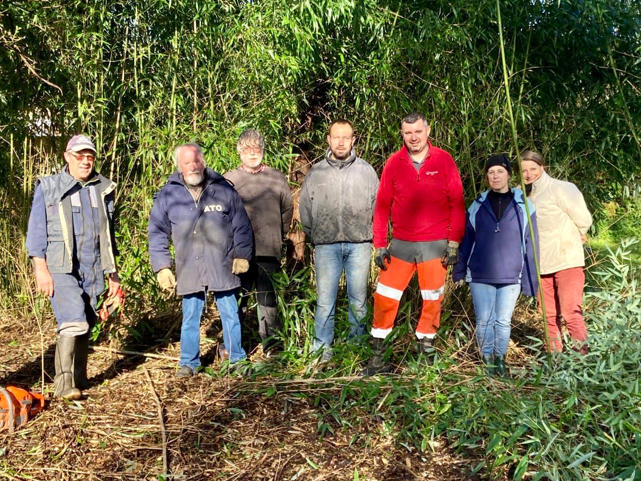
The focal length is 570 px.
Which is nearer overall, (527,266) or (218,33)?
(527,266)

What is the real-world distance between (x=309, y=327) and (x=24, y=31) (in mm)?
2715

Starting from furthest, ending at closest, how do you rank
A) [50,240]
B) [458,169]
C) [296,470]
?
[458,169] → [50,240] → [296,470]

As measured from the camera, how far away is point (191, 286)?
3.28m

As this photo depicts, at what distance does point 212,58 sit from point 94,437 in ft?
8.91

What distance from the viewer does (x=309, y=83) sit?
4279mm

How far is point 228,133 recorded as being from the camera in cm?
400

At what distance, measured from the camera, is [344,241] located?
341 cm

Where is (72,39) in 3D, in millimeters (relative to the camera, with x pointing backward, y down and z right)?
(-3838, -1362, -1683)

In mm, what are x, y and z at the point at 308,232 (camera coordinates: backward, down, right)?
(-3555, -53, -73)

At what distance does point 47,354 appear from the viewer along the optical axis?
3.98m

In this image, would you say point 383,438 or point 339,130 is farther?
point 339,130

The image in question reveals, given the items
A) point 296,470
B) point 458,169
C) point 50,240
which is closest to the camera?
point 296,470

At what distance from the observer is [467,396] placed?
104 inches

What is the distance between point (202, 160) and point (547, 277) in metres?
2.19

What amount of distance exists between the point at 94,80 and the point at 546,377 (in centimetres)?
350

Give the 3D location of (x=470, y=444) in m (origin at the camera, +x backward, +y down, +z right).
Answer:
(-2.44, 0.88, 0.65)

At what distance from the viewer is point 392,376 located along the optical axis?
124 inches

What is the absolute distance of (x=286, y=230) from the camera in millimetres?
3730

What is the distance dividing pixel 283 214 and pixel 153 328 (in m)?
1.46

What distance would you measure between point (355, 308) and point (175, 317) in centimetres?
171

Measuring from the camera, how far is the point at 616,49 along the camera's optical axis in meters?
4.03

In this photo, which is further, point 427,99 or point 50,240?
point 427,99
